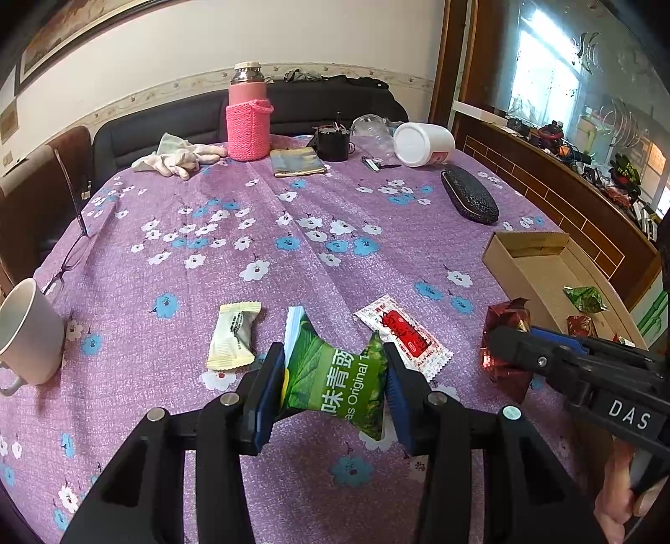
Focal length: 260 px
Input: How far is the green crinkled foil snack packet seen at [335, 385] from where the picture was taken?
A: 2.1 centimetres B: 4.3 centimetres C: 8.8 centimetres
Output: C
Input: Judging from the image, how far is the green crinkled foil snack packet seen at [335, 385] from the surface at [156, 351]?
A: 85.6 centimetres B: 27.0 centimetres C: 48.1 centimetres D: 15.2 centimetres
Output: D
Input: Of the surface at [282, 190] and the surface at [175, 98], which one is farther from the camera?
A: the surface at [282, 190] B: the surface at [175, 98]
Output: B
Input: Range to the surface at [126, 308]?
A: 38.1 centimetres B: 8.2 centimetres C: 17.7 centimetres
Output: C
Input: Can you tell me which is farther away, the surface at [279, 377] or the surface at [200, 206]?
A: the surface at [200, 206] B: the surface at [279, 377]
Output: A
